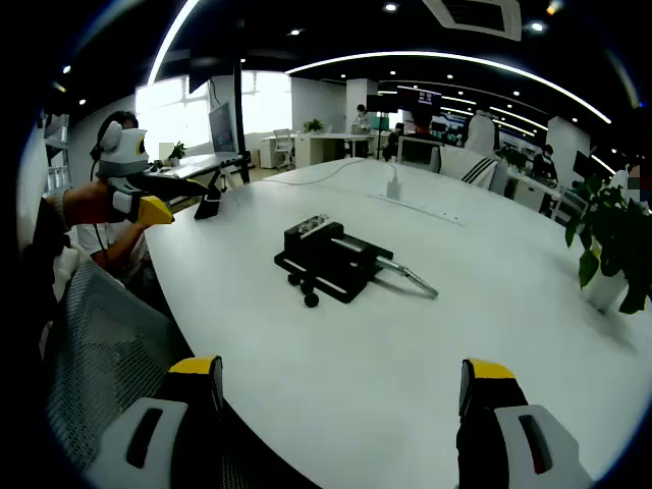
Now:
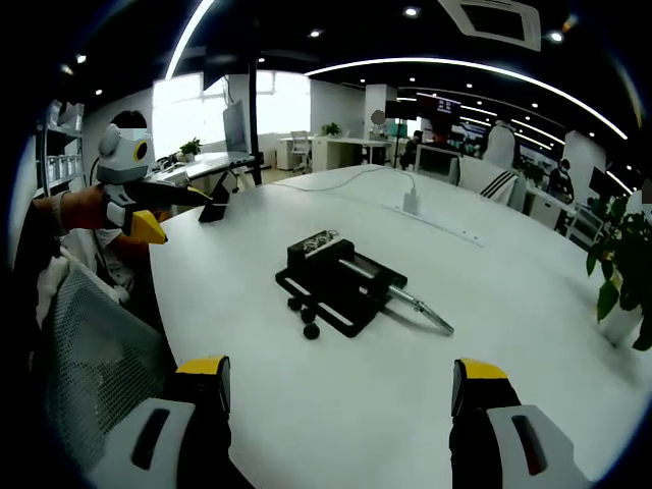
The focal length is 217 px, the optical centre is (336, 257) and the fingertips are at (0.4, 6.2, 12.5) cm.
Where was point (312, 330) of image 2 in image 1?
[311, 299]
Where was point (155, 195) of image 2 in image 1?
[156, 187]
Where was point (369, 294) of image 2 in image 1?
[360, 266]
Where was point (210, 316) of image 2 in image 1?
[214, 298]
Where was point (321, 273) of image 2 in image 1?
[315, 251]
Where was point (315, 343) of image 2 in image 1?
[314, 310]
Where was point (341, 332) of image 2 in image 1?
[338, 299]
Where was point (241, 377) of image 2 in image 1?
[243, 354]
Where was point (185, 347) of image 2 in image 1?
[193, 328]
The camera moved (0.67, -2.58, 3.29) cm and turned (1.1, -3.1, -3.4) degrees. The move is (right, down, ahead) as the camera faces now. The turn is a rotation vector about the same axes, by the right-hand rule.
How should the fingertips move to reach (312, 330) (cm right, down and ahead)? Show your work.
Same point in image 1: (311, 299)
Lens distortion: too large to triangulate
Depth by eye ≈ 22.8 cm
Right of the camera ≈ -2.6 cm
Down from the camera ≈ 8.0 cm
From the fingertips = (right, down, depth) - fingertips = (-2.6, 8.0, 22.8) - (0.4, 6.2, 12.5) = (-3.0, 1.8, 10.3) cm
Between the fingers? no
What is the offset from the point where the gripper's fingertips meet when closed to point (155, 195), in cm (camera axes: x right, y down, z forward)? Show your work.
Same point in image 1: (156, 187)
Lens distortion: too large to triangulate
Depth by eye ≈ 18.0 cm
Right of the camera ≈ -21.3 cm
Down from the camera ≈ -7.4 cm
From the fingertips = (right, down, depth) - fingertips = (-21.3, -7.4, 18.0) - (0.4, 6.2, 12.5) = (-21.7, -13.6, 5.5) cm
Between the fingers? no
